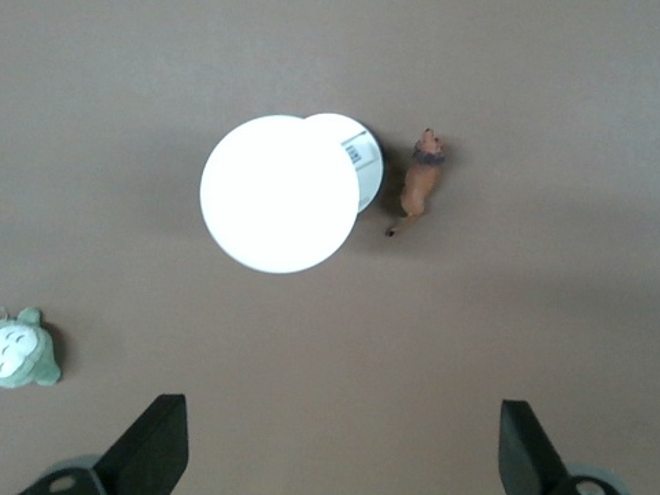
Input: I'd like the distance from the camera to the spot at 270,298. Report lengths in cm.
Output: 65.2 centimetres
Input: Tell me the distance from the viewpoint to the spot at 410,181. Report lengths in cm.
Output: 55.0 centimetres
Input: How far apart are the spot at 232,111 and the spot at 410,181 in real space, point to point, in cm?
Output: 22.2 centimetres
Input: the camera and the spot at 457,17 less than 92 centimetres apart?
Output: yes
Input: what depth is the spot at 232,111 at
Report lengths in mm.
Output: 612 millimetres
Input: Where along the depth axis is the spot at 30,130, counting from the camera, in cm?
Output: 65.1 centimetres
